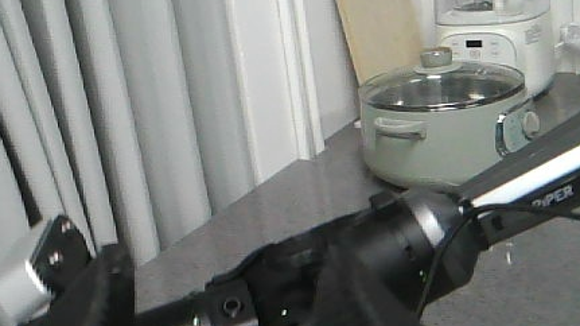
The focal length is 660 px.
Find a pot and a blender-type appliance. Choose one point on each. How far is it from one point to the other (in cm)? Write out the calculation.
Pot: at (439, 119), depth ≈ 91.0 cm
Blender-type appliance: at (493, 18), depth ≈ 124.8 cm
Difference across the image ≈ 27.5 cm
Depth difference = 124.8 - 91.0 = 33.8 cm
Total distance = sqrt(difference across the image^2 + depth difference^2) = sqrt(27.5^2 + 33.8^2) = 43.6 cm
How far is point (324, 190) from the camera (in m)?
1.043
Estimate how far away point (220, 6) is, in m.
1.035
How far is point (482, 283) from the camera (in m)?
0.734
